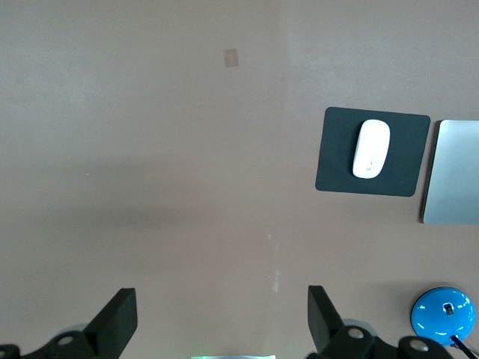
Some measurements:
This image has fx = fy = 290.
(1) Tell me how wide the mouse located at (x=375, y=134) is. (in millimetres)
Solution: 59 mm
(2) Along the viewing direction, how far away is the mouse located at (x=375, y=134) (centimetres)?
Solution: 52.7 cm
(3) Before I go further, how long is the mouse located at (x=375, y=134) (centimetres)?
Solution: 11.0 cm
